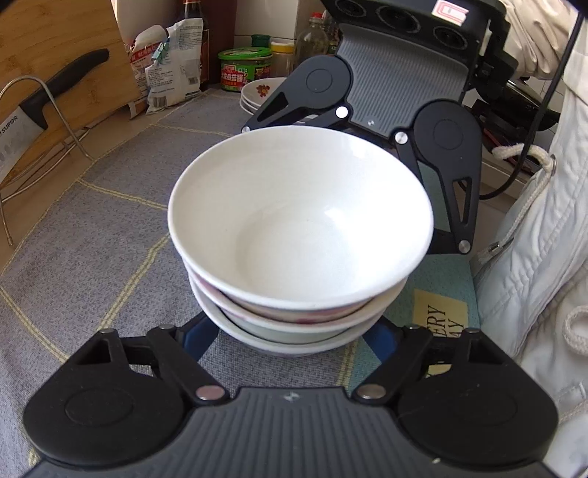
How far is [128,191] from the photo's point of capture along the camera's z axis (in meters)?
0.233

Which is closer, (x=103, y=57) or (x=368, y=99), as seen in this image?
(x=368, y=99)

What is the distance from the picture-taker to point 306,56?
0.469 meters

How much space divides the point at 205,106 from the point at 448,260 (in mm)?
406

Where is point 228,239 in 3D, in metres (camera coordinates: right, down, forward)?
(-0.031, -0.004, 0.131)

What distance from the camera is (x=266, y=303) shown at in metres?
0.072

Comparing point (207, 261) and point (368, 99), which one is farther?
point (368, 99)

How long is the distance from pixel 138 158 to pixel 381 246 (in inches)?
11.27

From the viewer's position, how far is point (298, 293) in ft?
0.399

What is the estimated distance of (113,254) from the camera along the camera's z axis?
183 mm

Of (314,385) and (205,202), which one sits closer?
(205,202)

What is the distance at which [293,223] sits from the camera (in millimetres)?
148

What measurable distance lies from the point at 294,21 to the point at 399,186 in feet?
1.802

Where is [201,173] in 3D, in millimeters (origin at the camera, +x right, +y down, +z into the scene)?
(-42, -34, 120)

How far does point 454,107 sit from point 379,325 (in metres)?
0.123

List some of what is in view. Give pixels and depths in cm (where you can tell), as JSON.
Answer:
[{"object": "white jacket", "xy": [533, 239]}, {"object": "wire rack", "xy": [60, 115]}, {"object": "grey checked cloth", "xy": [110, 257], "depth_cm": 18.0}, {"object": "knife", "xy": [55, 92]}]

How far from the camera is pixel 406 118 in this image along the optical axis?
132 millimetres

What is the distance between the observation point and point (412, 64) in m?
0.121
